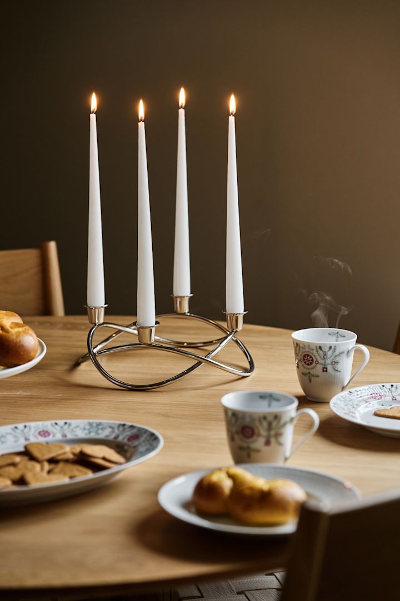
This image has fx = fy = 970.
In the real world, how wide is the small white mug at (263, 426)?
9.7 centimetres
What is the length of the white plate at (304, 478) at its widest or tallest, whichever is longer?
19.1 centimetres
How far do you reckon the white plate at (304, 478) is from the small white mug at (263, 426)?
7.5 centimetres
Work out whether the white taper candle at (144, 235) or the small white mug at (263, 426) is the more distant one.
the white taper candle
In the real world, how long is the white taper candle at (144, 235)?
30.6 centimetres
